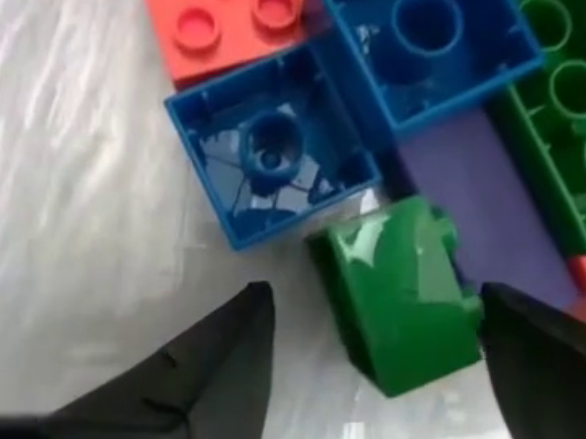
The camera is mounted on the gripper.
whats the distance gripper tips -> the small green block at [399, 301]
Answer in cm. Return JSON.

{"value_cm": 1.4}

